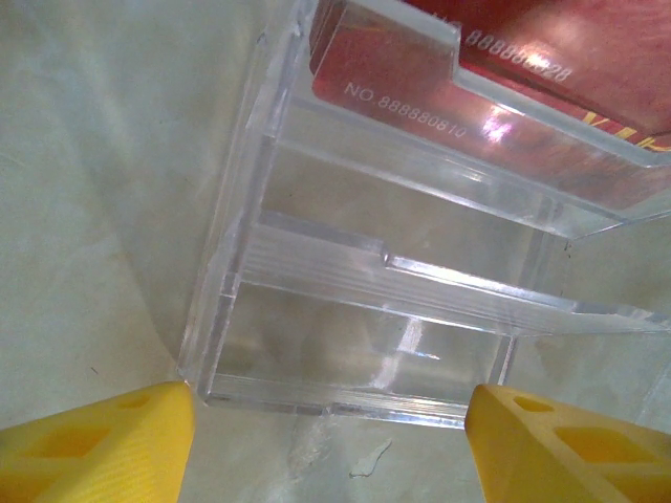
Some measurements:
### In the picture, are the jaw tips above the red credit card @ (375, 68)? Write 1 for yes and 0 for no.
0

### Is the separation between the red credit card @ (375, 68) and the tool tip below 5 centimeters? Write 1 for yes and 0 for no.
0

